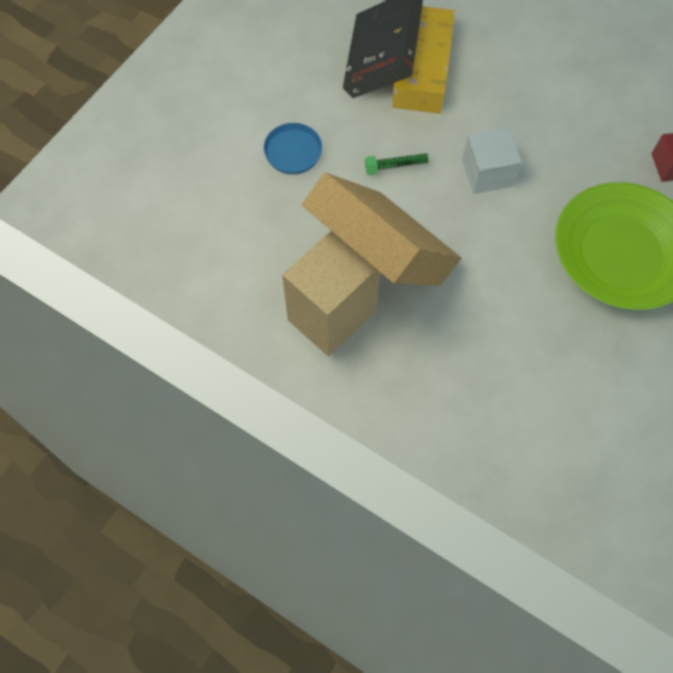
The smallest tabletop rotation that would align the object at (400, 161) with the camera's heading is 80 degrees.
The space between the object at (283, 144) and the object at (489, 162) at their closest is 14.9 cm.
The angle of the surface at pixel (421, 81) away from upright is 90 degrees.
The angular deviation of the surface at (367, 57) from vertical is 52 degrees.
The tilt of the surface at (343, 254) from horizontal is 0 degrees.
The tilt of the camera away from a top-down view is 23 degrees.
